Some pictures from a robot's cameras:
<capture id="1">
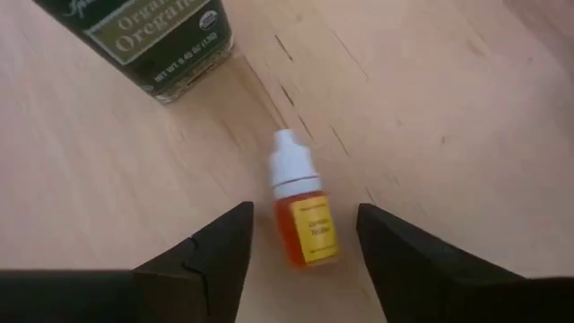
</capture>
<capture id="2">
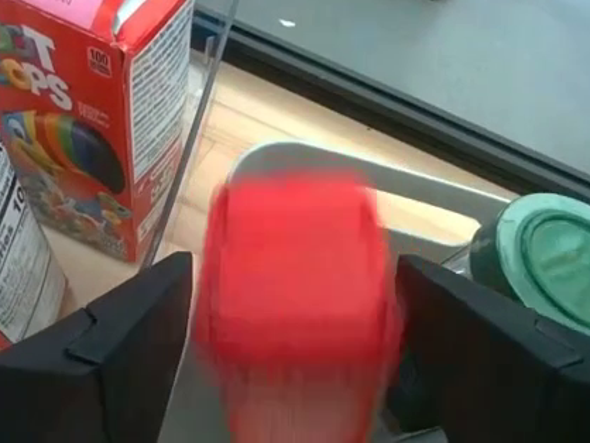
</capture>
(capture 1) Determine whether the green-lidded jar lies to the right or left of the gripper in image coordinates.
Left.

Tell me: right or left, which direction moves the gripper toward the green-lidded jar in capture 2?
Right.

